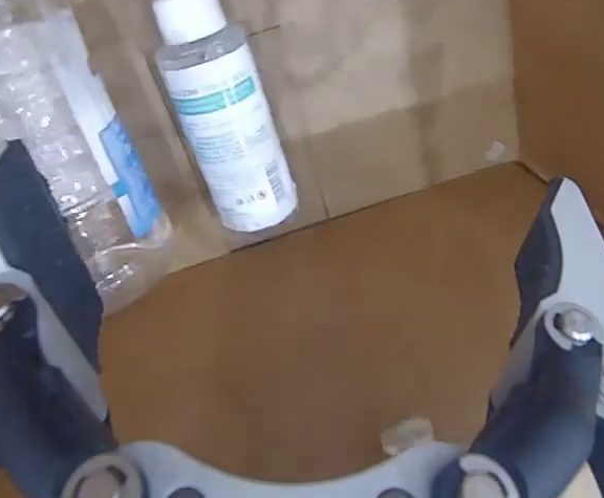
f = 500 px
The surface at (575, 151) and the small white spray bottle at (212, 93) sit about 16.3 centimetres from each other.
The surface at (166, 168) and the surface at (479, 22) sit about 17.2 centimetres from each other.
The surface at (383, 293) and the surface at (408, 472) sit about 16.6 centimetres from each other.
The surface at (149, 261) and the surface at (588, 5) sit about 20.7 centimetres from each other.
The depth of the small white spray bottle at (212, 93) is 18.9 centimetres.
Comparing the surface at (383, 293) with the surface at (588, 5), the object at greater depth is the surface at (383, 293).
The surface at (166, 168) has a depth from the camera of 25.3 centimetres.
